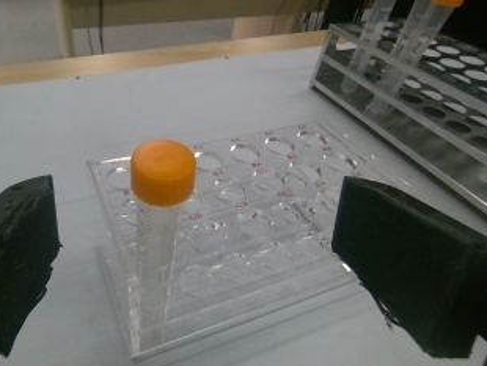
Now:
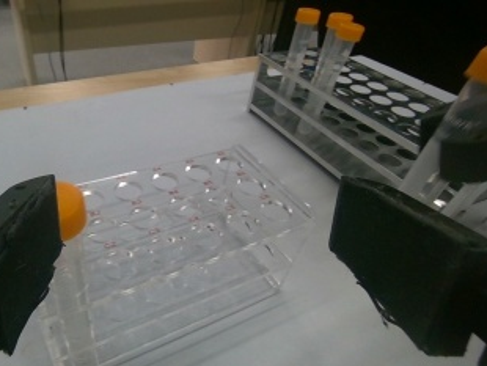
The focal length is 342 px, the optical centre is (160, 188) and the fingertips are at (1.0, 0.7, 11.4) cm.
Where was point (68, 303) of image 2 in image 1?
[148, 274]
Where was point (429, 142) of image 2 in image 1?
out of view
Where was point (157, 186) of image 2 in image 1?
[237, 157]
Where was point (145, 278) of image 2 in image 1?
[223, 254]
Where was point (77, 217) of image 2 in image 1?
[188, 180]
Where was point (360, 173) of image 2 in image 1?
[440, 156]
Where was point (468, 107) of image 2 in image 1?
out of view
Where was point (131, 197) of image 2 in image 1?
[210, 167]
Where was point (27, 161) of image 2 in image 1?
[83, 130]
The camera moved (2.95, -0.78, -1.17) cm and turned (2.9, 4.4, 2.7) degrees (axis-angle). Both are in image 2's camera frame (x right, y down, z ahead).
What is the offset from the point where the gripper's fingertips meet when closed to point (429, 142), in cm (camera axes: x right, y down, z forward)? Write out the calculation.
Same point in image 1: out of view, so can't triangulate
Depth by eye ≈ 15.6 cm
Right of the camera ≈ 12.4 cm
Down from the camera ≈ -2.2 cm
From the fingertips = (right, down, depth) - fingertips = (12.4, -2.2, 15.6) - (1.0, 0.7, 11.4) = (11.4, -2.9, 4.2) cm
Between the fingers? no
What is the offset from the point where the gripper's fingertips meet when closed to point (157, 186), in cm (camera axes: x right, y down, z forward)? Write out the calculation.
Same point in image 1: (237, 157)
Lens distortion: small
Without the rotation = (237, 157) rotated by (-2.9, -4.4, -2.7) degrees = (209, 172)
Shift in x = 209 - 157 = 52 px
Pixels from centre = 209 - 160 = 49 px
Depth = (focal length · move right - pixels from centre · move ahead) / shift = (342 · 2.95 - 49 · (-1.17)) / 52 = (1008.9 - (-57.33)) / 52 = 1066.23 / 52 = 20.5 cm
Right of the camera = (x - centre x) · depth / focal length = (157 - 160) · 20.5 / 342 = -0.2 cm
Down from the camera = (y - centre y) · depth / focal length = (186 - 188) · 20.5 / 342 = -0.1 cm
From the fingertips = (right, down, depth) - fingertips = (-0.2, -0.1, 20.5) - (1.0, 0.7, 11.4) = (-1.2, -0.8, 9.1) cm
Between the fingers? no
